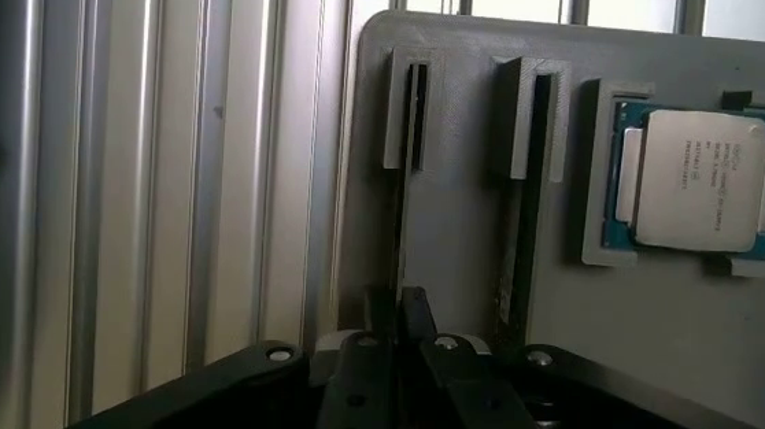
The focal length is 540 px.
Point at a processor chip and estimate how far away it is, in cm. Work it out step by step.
Pixel: (703, 159)
Endpoints: (691, 249), (709, 113)
Apparent span = √((709 − 691)² + (249 − 113)²) = 137 px
Real span ≈ 4.2 cm
Distance = focal length × real span / apparent span = 540 × 4.2 / 137 = 16.6 cm
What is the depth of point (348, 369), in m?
0.098
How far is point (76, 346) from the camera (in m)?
0.185
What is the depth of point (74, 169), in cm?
18.2
